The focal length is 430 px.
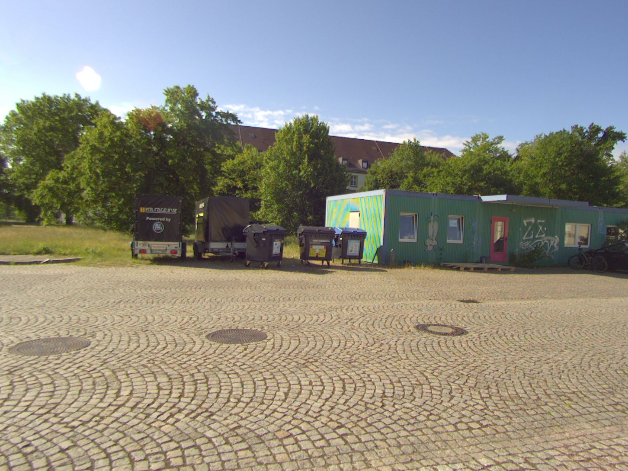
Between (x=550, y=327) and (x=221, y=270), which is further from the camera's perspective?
(x=221, y=270)

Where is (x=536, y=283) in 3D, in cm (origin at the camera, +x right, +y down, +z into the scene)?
(694, 144, 1334)

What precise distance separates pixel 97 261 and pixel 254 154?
41.9 m

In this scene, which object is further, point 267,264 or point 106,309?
point 267,264

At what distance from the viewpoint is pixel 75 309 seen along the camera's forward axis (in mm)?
7200

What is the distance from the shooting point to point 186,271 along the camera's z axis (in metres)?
12.6

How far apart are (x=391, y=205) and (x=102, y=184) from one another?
24118 millimetres

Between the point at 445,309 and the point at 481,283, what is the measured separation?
5.15m

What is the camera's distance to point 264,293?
31.7 ft

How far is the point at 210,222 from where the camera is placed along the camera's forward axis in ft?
52.3

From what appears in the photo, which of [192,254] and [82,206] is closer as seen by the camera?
[192,254]

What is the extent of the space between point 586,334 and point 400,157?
201 ft

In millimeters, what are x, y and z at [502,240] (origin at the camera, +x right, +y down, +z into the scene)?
(8766, 224, 19875)

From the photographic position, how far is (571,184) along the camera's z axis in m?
47.1

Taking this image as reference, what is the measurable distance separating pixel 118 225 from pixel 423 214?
24083 millimetres

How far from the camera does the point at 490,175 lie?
42.0m

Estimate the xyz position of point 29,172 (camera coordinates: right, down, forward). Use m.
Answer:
(-38.04, -8.05, 56.73)

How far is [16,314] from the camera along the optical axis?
654 centimetres

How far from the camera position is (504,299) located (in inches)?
425

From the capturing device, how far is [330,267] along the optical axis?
49.9ft

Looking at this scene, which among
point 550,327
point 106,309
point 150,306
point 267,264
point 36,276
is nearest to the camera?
point 550,327

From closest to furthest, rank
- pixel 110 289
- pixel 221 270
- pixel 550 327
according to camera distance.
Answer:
pixel 550 327 < pixel 110 289 < pixel 221 270

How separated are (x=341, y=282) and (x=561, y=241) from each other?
15.2 meters
